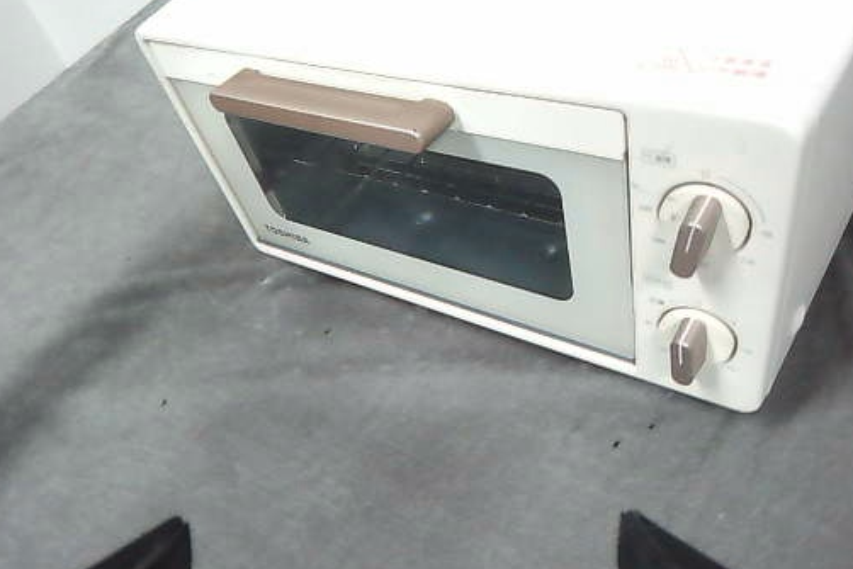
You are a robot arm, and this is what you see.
Q1. how far do my fingers have to go to hit the oven at (525,104), each way
A1. Go 50 mm right, 54 mm up and 228 mm forward.

